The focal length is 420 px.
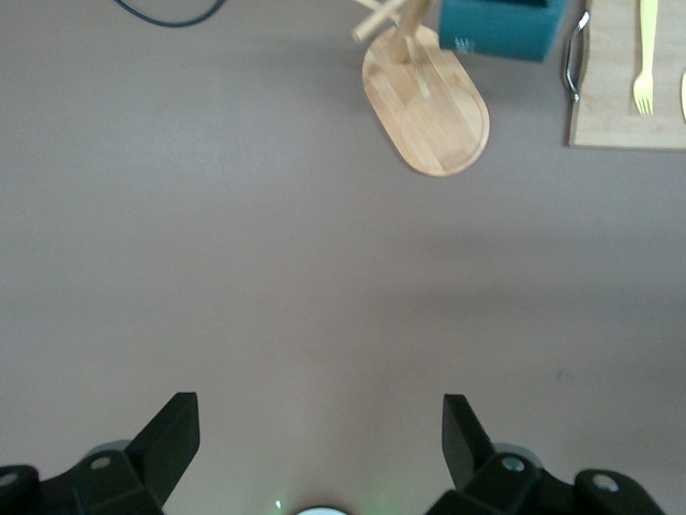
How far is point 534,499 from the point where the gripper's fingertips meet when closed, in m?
0.088

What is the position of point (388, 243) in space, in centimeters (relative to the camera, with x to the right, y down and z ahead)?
(6.4, -2.9, 63.0)

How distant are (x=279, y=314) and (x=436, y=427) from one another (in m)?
0.321

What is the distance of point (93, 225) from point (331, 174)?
0.368m

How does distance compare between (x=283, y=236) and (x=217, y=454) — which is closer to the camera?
(x=283, y=236)

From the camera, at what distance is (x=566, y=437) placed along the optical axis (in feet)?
2.264

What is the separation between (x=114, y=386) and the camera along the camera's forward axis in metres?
0.671

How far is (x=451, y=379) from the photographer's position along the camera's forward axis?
671 millimetres

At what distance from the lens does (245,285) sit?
2.104ft

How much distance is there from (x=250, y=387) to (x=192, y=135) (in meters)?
0.399

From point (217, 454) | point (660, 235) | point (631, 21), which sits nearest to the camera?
point (631, 21)

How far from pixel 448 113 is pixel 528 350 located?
0.389 meters

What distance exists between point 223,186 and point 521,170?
17.36 inches

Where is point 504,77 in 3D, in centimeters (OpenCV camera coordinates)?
(22.5, -26.3, 58.8)

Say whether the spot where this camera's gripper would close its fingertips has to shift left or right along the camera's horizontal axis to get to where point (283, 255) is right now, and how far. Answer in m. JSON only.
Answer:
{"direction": "left", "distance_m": 0.085}

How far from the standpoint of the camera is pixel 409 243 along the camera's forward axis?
630 millimetres

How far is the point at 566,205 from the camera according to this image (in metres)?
0.621

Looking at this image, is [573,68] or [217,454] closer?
[573,68]

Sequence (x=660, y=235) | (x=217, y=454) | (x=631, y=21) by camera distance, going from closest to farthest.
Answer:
(x=631, y=21), (x=660, y=235), (x=217, y=454)

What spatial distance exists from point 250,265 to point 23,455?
512mm

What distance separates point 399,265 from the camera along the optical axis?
0.636 m

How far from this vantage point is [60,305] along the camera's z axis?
0.646 m

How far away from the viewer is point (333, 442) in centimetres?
69.1

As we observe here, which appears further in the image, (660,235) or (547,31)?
(660,235)

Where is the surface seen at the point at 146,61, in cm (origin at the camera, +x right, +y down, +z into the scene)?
(-28.3, -28.3, 58.2)

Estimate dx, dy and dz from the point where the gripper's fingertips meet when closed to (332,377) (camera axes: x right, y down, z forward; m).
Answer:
(-0.012, 0.123, 0.505)

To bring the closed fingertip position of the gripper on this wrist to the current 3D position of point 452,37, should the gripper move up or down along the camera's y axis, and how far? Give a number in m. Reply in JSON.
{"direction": "up", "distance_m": 0.269}
